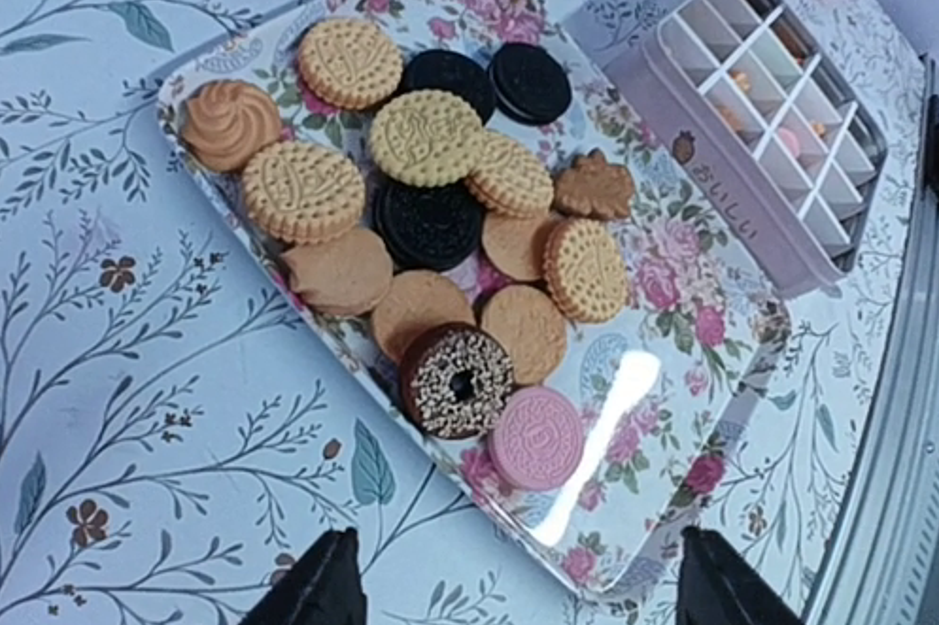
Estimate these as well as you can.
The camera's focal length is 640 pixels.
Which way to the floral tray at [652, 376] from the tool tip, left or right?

right

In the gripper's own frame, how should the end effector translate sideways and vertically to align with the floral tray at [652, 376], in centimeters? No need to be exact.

right by 6 cm and down by 11 cm

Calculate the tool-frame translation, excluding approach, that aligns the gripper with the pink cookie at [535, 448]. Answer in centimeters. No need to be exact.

right by 1 cm and down by 10 cm

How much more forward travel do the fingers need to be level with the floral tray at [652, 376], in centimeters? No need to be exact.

approx. 18 cm

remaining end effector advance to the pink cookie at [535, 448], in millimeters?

approx. 130 mm

